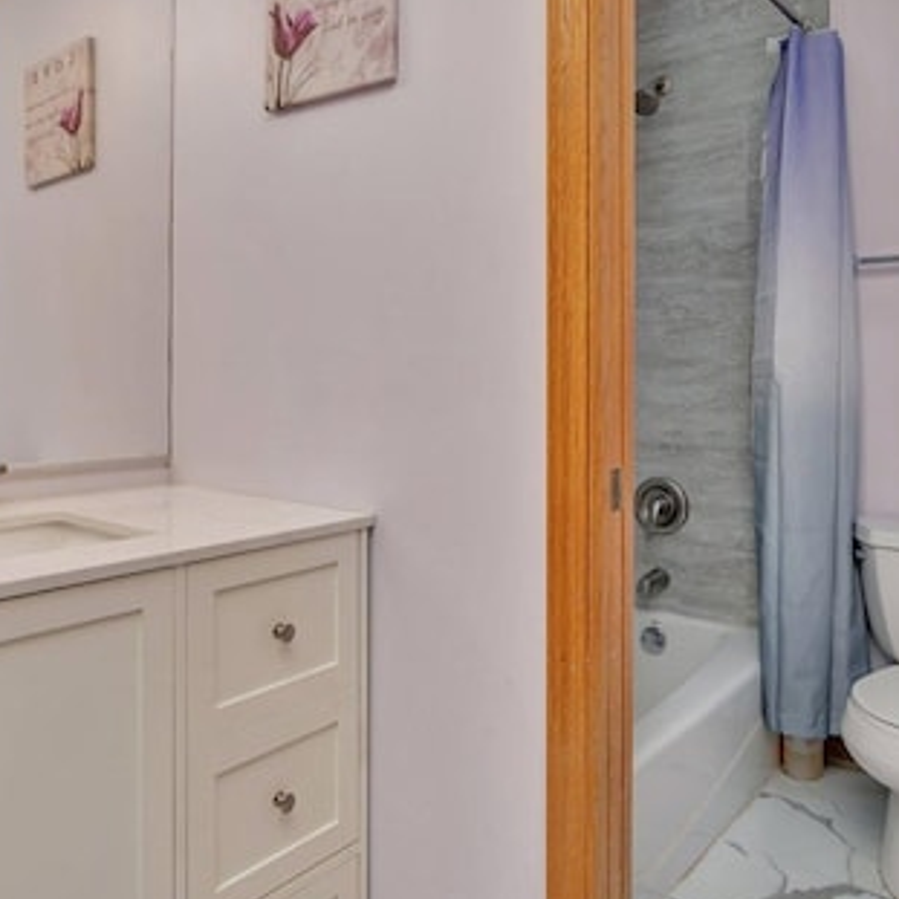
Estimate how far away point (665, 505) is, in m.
2.406
